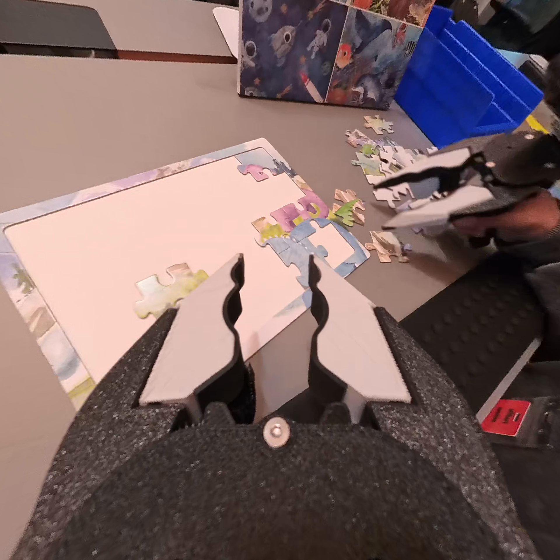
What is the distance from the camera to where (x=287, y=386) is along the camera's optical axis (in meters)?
0.202

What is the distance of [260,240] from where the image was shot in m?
0.254

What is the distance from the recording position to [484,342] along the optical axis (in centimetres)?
25.3

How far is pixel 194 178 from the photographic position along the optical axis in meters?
0.262

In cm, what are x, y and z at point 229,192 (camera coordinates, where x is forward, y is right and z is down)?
(26.9, -5.7, -10.0)

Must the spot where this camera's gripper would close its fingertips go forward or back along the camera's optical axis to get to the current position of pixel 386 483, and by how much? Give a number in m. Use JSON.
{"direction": "back", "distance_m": 0.108}

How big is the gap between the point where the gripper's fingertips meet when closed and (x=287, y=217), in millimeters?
139

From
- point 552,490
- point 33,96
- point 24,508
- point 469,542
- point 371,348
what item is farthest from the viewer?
point 33,96

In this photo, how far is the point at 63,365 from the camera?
6.49 inches

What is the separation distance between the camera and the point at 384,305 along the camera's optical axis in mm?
267

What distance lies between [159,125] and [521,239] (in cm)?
45.4

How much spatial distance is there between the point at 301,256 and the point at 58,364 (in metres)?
0.220

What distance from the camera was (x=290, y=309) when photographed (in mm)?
232

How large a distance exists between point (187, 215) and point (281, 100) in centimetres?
27.1

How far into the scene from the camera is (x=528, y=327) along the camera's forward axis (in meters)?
0.280

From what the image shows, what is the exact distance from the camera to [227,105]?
0.329 m

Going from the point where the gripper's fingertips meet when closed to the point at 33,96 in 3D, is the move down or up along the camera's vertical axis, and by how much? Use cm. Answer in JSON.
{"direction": "up", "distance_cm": 17.7}

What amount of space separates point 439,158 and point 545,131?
28.50 inches

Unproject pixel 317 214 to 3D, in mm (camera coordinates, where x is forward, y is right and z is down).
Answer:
(293, 47, -82)

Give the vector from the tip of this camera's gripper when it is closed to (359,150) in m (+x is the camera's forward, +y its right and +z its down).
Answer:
(0.224, 0.128, -0.193)

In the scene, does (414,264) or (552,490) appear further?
(414,264)

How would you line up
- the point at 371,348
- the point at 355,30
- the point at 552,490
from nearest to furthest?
the point at 371,348, the point at 552,490, the point at 355,30

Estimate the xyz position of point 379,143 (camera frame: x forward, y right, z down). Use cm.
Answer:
(40.1, 17.0, -23.2)

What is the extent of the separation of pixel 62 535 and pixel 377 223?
0.348 metres

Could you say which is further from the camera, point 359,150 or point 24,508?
point 359,150

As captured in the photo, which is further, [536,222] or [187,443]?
[536,222]

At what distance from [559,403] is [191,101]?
520mm
